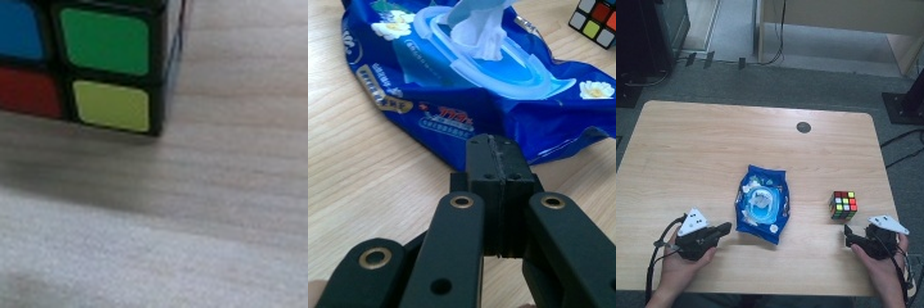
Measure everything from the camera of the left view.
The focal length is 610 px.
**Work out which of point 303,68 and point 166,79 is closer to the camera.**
point 166,79

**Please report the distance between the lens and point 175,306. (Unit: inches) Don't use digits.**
four inches

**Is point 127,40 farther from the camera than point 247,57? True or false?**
false

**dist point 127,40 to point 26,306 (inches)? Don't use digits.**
two inches

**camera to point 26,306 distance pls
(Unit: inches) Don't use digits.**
four inches

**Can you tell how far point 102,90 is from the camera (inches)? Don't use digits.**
five inches

